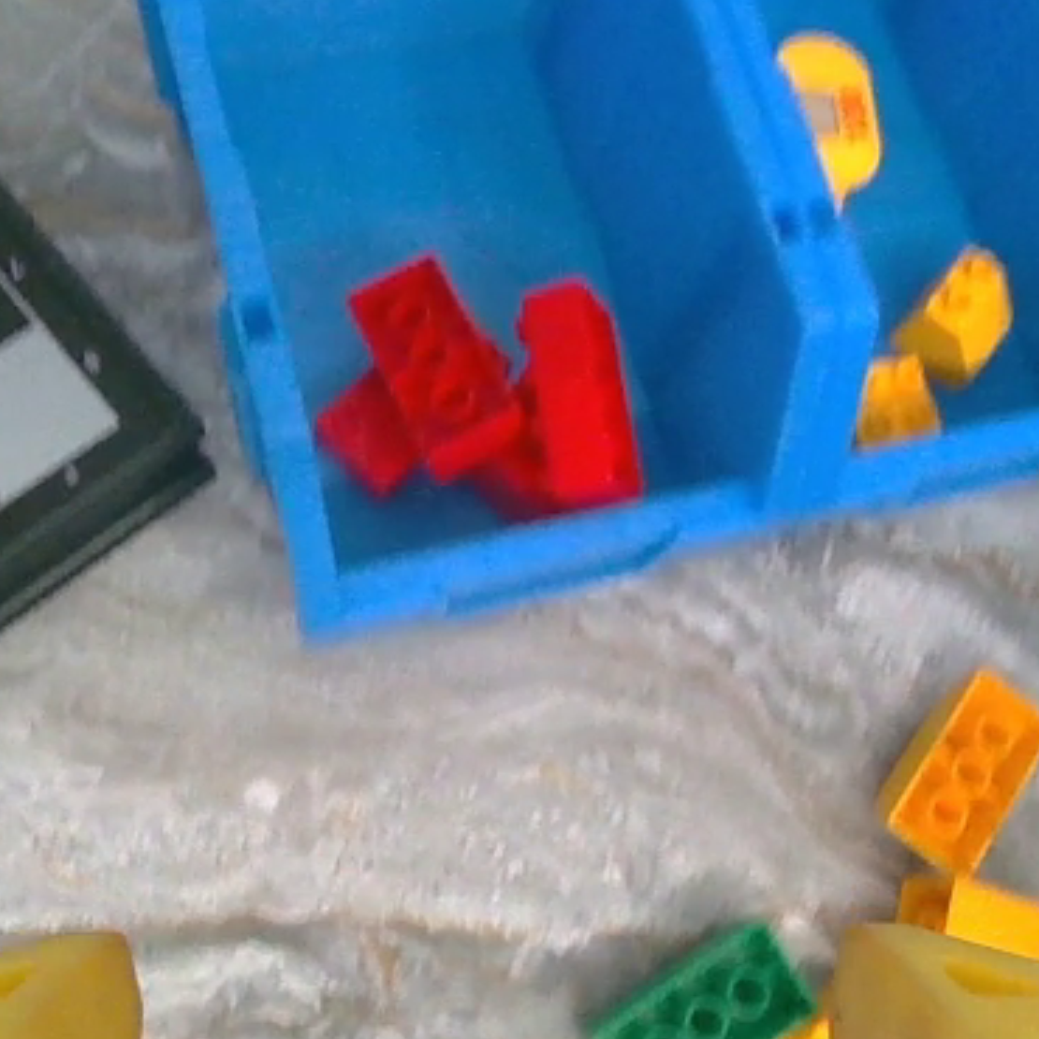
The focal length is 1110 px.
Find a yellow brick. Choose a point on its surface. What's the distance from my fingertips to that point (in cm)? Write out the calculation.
Where the fingertips would meet: at (481, 991), depth ≈ 9.3 cm
Yellow brick: at (947, 798), depth ≈ 35.3 cm
Forward = object depth - fingertip depth = 35.3 - 9.3 = 26.0 cm
Right of the fingertips ≈ 15.4 cm
Down from the fingertips ≈ 3.6 cm
Distance = √(forward² + right² + down²) = √(26.0² + 15.4² + 3.6²) = 30.4 cm
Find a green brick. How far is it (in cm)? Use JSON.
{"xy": [692, 1026], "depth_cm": 32.9}
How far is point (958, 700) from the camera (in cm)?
36.1
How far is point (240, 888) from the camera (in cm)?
33.8
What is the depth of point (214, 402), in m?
0.38
